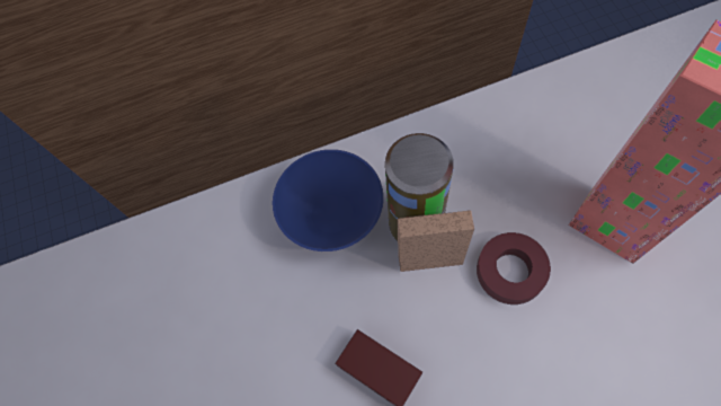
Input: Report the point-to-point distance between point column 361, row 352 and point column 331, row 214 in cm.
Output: 14.2
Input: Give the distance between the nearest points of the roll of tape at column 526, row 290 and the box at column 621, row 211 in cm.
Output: 4.2
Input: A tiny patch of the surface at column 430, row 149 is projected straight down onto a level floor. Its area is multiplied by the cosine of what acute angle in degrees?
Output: 0
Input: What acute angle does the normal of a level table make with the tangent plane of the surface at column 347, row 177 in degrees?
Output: 41
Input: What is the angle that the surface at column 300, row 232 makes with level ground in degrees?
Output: 52
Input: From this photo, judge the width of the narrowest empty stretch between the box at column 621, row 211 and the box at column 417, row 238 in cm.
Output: 10.7
